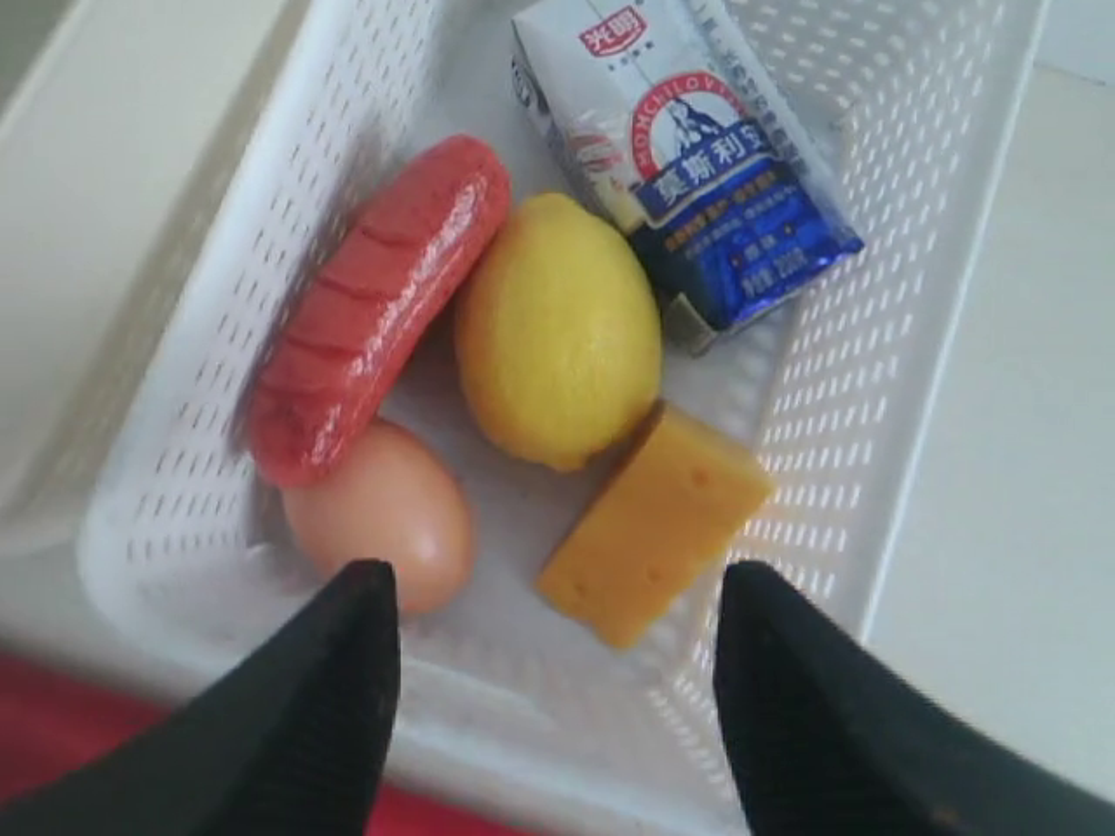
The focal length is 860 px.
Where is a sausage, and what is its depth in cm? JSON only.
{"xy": [424, 230], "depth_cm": 20.2}
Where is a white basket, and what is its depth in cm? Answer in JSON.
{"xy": [535, 727], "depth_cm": 18.3}
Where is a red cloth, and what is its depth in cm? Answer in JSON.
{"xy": [60, 723], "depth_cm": 22.3}
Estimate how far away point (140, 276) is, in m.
0.16
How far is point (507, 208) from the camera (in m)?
0.21
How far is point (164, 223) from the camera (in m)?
0.16
